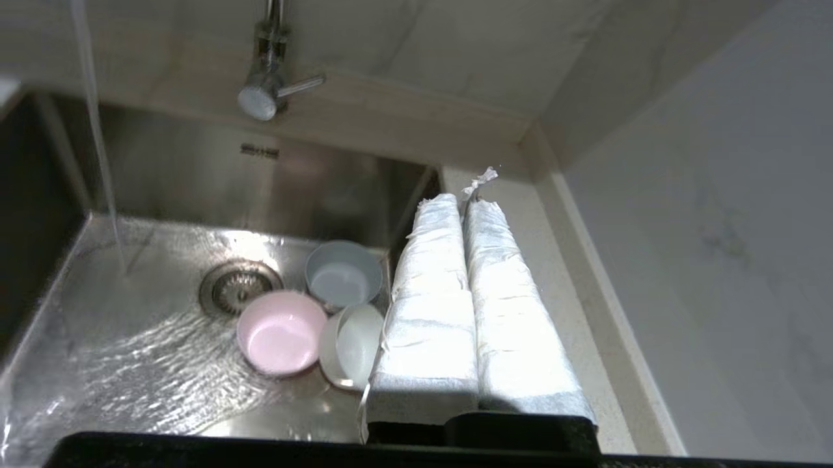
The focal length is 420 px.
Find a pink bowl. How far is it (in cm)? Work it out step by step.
Pixel: (282, 322)
Endpoints: (269, 374), (289, 291)
Size in the image = √((289 − 269)² + (374 − 291)²) = 85 px
True size ≈ 12.3 cm
Distance = focal length × true size ÷ size in the image = 420 × 12.3 ÷ 85 = 60.8 cm
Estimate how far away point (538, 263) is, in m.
0.57
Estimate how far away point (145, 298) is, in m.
0.58
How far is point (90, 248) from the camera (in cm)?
59.6
